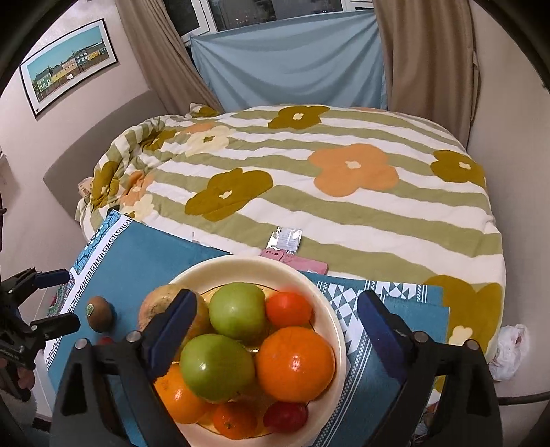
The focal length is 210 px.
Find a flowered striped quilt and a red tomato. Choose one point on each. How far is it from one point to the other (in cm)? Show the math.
Flowered striped quilt: pixel (386, 197), depth ≈ 49.6 cm
Red tomato: pixel (285, 308), depth ≈ 16.0 cm
Gap across the image ≈ 32.4 cm
Depth gap = 49.6 - 16.0 = 33.6 cm
Straight-line distance = √(gap across the image² + depth gap²) = √(32.4² + 33.6²) = 46.7 cm
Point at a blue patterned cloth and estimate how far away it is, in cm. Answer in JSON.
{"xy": [130, 258], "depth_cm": 29.7}
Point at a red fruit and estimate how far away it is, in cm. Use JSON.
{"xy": [283, 416], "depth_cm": 11.0}
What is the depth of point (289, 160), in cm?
66.8
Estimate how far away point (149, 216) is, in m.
0.691
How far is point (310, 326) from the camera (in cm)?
16.9
